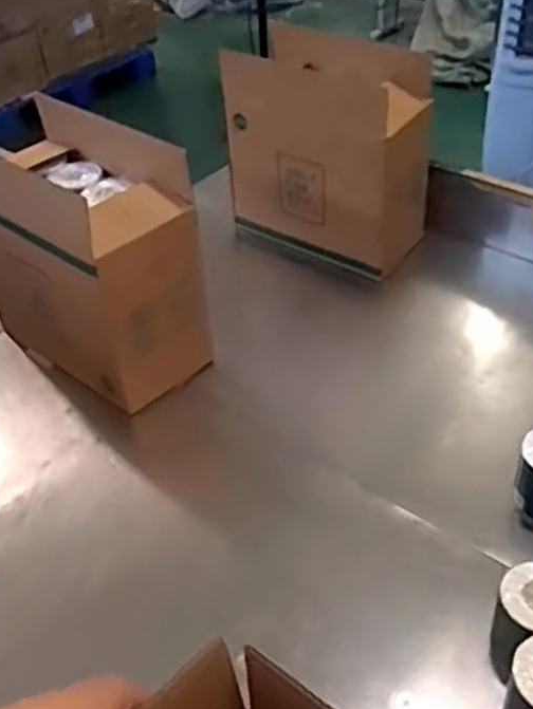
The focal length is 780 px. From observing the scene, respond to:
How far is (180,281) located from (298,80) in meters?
0.62

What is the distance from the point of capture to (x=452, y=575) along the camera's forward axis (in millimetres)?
1112

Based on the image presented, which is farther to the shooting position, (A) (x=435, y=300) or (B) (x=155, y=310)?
(A) (x=435, y=300)

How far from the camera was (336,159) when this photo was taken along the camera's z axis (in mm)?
1463

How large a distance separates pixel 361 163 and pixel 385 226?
0.15 metres

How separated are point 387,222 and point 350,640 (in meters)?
0.80

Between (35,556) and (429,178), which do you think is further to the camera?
(429,178)

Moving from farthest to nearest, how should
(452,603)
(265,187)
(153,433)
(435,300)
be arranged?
(265,187) > (435,300) > (153,433) > (452,603)

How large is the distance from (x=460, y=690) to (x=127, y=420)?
2.254 feet

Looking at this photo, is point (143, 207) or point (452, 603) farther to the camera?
point (143, 207)

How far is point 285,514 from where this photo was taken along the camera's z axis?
1178 mm

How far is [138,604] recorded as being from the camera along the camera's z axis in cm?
111.1

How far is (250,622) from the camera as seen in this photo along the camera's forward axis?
1084 millimetres

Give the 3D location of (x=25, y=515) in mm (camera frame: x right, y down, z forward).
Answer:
(-360, 240, 1192)

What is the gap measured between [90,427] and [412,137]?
782 mm

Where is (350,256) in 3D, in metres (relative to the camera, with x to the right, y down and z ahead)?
(0.169, -0.197, 1.560)

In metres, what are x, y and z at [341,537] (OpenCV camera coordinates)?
(0.110, 0.269, 1.160)

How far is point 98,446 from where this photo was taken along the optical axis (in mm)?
1321

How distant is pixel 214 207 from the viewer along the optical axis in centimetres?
185.9

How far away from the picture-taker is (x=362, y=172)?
1.45m

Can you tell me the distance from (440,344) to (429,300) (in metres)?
0.13

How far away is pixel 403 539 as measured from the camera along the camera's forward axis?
3.786ft

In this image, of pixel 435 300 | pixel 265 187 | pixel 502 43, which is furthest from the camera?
pixel 502 43
